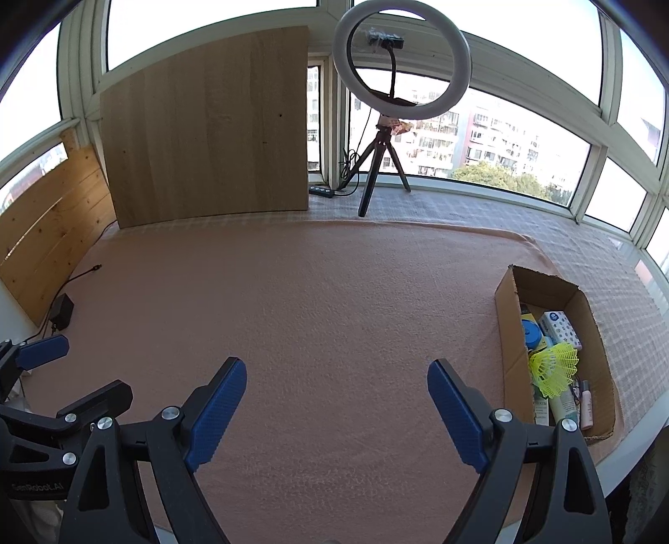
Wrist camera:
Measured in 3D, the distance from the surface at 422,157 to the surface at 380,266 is 40.5 cm.
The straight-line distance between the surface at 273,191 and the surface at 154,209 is 32.0 cm.
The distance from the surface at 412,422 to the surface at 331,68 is 62.9 cm.
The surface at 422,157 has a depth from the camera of 60.0 cm.
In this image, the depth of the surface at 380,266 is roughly 41.0 cm.
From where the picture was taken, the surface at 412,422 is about 24.2 cm away.
